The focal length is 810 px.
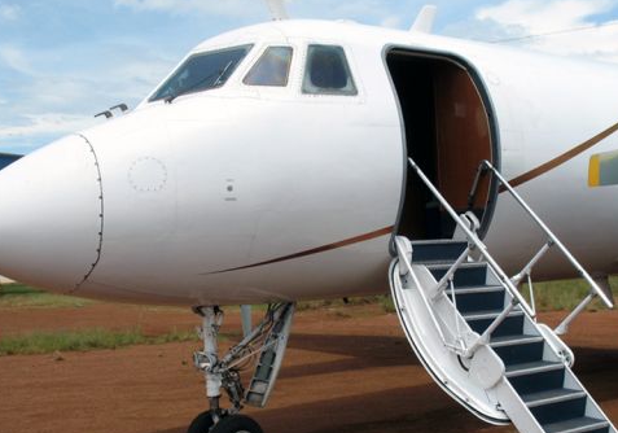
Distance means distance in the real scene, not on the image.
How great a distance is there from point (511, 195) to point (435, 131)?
4.93 feet

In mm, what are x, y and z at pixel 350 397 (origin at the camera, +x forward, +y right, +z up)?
(11286, 579, -2525)

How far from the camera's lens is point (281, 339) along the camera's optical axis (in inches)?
309

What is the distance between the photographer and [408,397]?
11.0m

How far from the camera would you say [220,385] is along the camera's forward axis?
7577 millimetres

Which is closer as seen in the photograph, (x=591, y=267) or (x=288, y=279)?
(x=288, y=279)

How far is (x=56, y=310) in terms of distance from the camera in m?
31.1

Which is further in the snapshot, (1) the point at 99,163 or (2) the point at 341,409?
(2) the point at 341,409

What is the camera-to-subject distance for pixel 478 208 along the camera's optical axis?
8564mm

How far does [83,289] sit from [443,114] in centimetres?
455

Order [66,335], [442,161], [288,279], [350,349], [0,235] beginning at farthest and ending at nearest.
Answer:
[66,335], [350,349], [442,161], [288,279], [0,235]

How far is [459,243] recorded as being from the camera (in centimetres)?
811

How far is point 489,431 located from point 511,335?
1.69m

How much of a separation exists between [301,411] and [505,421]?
4.19m

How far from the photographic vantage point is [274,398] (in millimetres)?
11424

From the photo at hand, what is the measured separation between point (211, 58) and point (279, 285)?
2.25 m

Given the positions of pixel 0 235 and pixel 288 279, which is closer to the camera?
pixel 0 235

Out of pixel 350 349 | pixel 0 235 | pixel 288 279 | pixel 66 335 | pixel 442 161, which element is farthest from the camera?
pixel 66 335

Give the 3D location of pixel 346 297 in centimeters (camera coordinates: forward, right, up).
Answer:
(823, 38, -82)

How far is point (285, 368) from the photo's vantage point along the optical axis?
1423 cm

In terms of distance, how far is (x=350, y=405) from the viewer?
35.0ft

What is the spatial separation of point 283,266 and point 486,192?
8.41 feet

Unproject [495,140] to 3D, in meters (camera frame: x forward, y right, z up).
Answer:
(8.29, 1.91, 0.78)
